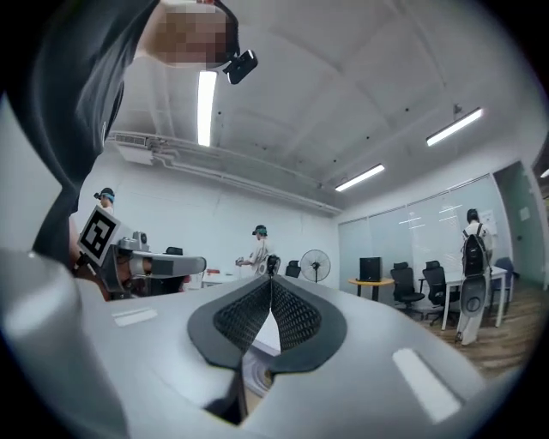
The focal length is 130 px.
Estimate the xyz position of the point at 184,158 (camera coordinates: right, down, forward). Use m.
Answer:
(-2.302, -1.511, 2.750)

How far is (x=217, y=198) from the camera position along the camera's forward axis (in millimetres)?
3142

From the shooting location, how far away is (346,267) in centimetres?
371.7

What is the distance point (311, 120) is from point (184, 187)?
340.1 centimetres

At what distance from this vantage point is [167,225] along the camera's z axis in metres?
2.498

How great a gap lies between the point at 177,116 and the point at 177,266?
3.526m

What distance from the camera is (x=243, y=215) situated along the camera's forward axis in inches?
130.29

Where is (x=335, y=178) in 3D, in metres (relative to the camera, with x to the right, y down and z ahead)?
(2.054, -1.270, 3.945)

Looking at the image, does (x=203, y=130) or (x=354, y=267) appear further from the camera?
(x=354, y=267)

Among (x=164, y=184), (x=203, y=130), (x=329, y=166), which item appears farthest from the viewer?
(x=329, y=166)

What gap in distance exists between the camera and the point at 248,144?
3131mm

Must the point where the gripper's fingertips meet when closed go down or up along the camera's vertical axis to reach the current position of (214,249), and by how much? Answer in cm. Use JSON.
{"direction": "down", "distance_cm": 72.2}

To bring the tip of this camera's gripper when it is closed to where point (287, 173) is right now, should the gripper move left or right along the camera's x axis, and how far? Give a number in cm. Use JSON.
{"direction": "right", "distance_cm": 42.1}

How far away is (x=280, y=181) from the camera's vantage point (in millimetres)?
3726

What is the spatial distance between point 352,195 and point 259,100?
12.931 ft

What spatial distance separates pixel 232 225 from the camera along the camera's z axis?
3.139 m

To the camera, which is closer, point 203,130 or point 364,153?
point 203,130

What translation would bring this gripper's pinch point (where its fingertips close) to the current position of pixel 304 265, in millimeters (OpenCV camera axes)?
(812, 1236, 3158)

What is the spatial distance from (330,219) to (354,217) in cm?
89.8

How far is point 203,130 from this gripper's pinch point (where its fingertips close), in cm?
237.3

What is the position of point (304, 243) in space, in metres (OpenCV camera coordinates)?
(0.952, 0.825, 3.840)

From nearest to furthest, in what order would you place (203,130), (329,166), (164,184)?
(203,130), (164,184), (329,166)

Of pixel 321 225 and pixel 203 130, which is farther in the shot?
pixel 321 225

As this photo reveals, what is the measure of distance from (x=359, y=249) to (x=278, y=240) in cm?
251.4

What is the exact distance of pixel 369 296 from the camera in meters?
2.638

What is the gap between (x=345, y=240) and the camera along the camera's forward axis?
4008 millimetres

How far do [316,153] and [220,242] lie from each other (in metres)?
3.439
